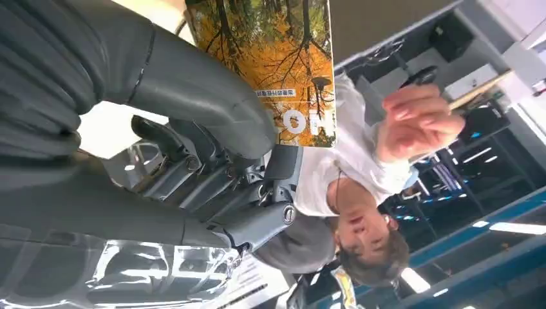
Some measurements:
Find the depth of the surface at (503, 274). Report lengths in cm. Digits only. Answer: 351
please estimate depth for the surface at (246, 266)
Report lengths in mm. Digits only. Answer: 6548
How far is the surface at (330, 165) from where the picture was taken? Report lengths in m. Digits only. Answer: 0.95
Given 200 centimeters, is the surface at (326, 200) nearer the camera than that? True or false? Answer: True
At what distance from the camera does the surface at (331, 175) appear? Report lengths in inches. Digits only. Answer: 37
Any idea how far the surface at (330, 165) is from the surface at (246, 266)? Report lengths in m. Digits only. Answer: 6.22
